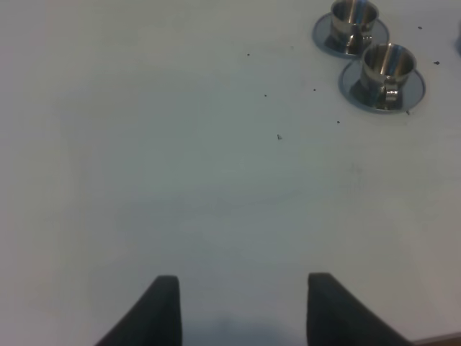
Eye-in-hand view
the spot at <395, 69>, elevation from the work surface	26 mm
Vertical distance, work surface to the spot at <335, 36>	17 mm
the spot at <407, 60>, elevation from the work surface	37 mm
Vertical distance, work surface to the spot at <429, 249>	0 mm
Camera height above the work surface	362 mm
